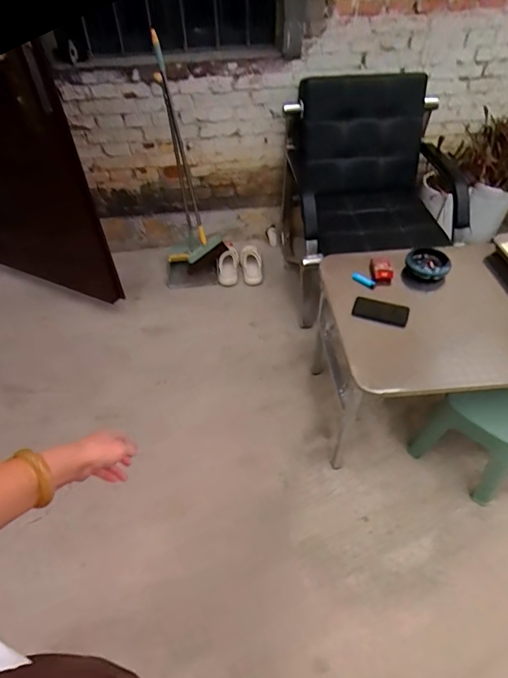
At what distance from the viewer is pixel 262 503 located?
4.647ft

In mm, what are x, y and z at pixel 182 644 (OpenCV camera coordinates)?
(-194, 826, 1146)

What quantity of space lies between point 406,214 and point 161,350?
1196 mm

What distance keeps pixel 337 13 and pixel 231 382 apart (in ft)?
4.718

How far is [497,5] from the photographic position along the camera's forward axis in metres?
1.595

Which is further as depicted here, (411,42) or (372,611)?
(411,42)

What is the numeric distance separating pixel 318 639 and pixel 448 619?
35.6cm

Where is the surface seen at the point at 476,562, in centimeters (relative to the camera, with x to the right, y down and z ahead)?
(64.6, 64.8, 122.7)

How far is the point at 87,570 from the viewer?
1.264 metres

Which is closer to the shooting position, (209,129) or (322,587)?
(322,587)

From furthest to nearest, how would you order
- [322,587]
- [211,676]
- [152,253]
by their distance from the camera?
[152,253] > [322,587] > [211,676]

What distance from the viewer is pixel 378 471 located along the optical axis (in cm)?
144.4

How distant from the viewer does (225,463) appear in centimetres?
153.8

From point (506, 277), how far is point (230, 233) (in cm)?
129.6

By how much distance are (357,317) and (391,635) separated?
86.0 cm

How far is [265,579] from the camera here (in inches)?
49.26

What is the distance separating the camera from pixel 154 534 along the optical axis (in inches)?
53.53

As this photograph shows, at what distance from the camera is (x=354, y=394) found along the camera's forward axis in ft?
3.935

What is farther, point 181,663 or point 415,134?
point 415,134

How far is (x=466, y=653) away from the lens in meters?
1.105

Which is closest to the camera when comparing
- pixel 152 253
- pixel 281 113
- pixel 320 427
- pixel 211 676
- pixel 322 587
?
pixel 211 676

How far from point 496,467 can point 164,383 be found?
120.5 centimetres

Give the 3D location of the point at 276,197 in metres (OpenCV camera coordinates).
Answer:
(0.104, -0.664, 1.988)
